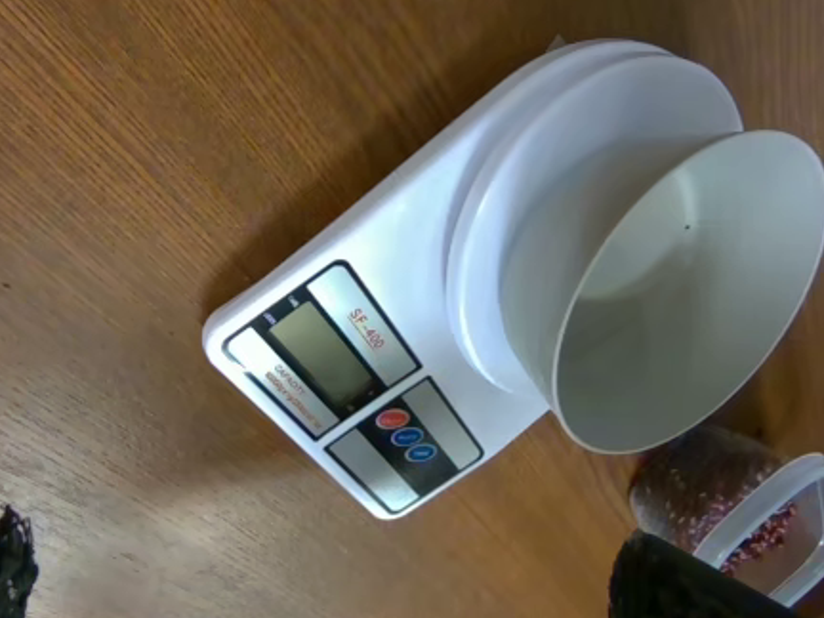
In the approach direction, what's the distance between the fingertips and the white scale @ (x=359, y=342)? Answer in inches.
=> 5.9 inches ahead.
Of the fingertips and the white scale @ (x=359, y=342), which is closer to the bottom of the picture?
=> The fingertips are closer to the bottom edge than the white scale @ (x=359, y=342).
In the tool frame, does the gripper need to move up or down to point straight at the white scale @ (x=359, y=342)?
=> The gripper should go down.
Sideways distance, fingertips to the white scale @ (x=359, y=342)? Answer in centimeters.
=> About 1.1 centimeters to the right, I think.
